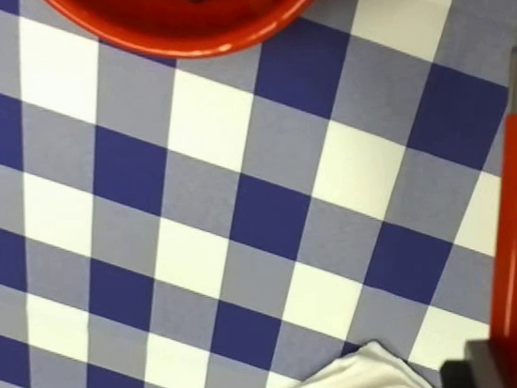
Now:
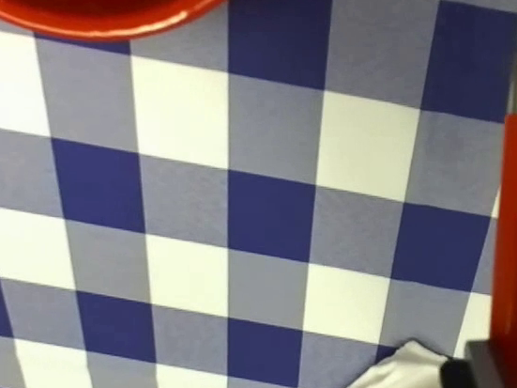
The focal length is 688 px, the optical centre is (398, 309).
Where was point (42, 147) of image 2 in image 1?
[87, 131]
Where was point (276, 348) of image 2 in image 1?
[256, 332]
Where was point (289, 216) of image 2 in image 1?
[285, 219]
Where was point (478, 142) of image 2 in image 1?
[448, 179]
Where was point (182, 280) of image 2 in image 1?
[185, 261]
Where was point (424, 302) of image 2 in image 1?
[388, 308]
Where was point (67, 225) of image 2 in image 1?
[94, 200]
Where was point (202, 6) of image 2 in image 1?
[243, 43]
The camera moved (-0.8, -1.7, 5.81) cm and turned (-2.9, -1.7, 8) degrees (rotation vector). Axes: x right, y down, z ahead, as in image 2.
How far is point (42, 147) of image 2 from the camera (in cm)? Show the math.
Match in image 1: (87, 131)
Lens distortion: small
With the camera's turn undone = (87, 131) rotated by (2.9, 1.7, -8) degrees = (83, 140)
Parallax in x = 83 − 42 = 41 px
Pixels from centre = 83 − 398 = -315 px
Depth = (focal length × move right − pixels from centre × move ahead) ÷ parallax = (688 × (-0.8) − (-315) × 5.81) ÷ 41 = (-550.4 − (-1830.15)) ÷ 41 = 1279.75 ÷ 41 = 31.2 cm
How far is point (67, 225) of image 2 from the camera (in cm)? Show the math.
Match in image 1: (94, 200)
Lens distortion: small
With the camera's turn undone = (94, 200) rotated by (2.9, 1.7, -8) degrees = (101, 208)
Parallax in x = 101 − 67 = 34 px
Pixels from centre = 101 − 398 = -297 px
Depth = (focal length × move right − pixels from centre × move ahead) ÷ parallax = (688 × (-0.8) − (-297) × 5.81) ÷ 34 = (-550.4 − (-1725.57)) ÷ 34 = 1175.17 ÷ 34 = 34.6 cm
